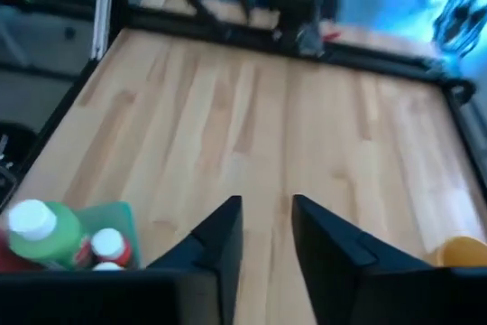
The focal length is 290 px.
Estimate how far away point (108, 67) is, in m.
0.567
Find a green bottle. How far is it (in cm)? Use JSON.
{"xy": [47, 234], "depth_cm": 23.8}
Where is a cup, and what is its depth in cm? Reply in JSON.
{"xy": [464, 252], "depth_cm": 34.2}
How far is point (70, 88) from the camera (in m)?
0.524
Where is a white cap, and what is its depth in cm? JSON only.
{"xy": [32, 217], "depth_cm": 22.6}
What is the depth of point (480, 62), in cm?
238.5
